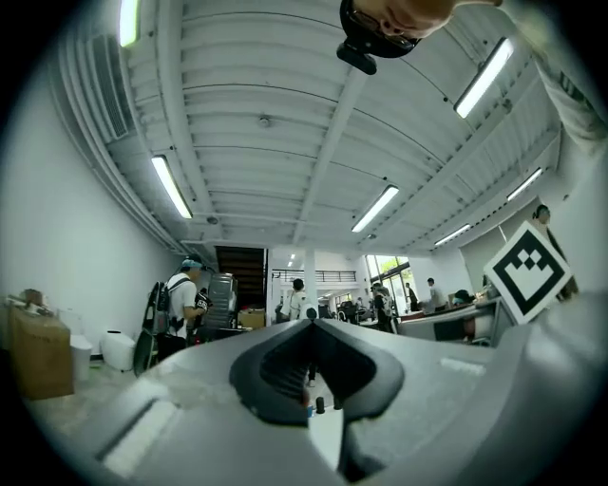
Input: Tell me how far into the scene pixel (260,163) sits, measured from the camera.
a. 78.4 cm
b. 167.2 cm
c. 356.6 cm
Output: b.
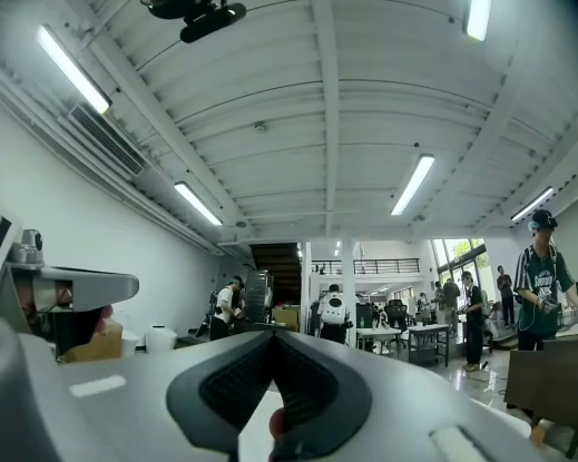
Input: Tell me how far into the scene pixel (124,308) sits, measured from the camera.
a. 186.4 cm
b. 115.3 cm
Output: a.
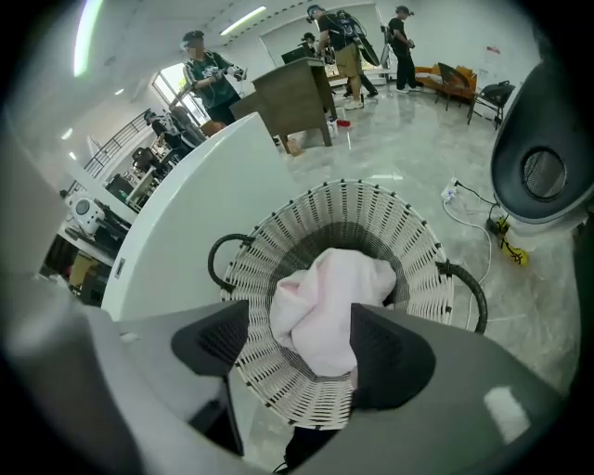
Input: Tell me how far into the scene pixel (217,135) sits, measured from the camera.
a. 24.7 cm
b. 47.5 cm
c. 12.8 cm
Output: b.
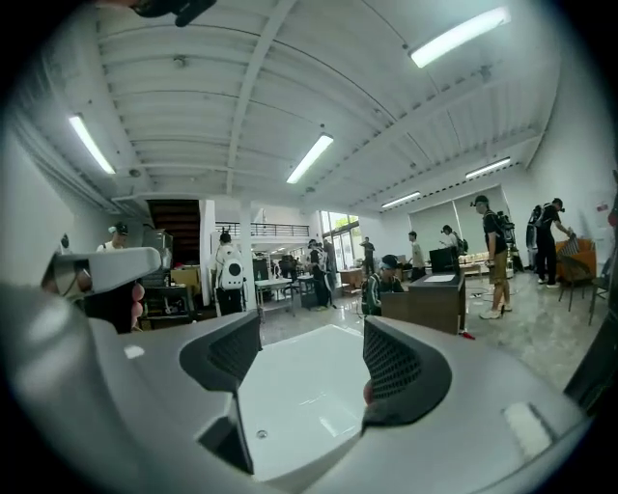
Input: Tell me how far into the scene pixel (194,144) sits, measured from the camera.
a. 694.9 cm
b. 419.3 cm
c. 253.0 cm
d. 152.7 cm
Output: d.
